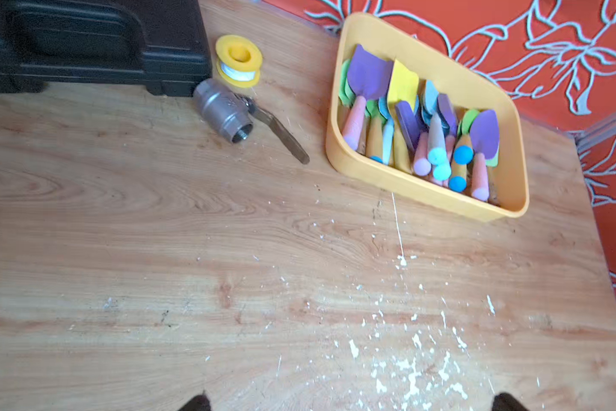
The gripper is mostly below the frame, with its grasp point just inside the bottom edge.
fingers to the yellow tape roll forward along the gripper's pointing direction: 15.6 inches.
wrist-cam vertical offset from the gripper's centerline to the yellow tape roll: Up 5.2 inches.
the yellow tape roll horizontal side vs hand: Left.
